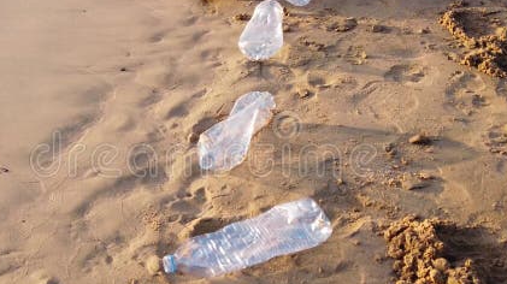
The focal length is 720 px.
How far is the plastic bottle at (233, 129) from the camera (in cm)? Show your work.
Opposite edges: (200, 167), (274, 96)
Real size: about 35.1 cm
Size in pixels = sqrt((274 - 200)^2 + (167 - 96)^2) = 103 px
Distance from the camera = focal length * real size / size in pixels = 720 * 35.1 / 103 = 245.4 cm
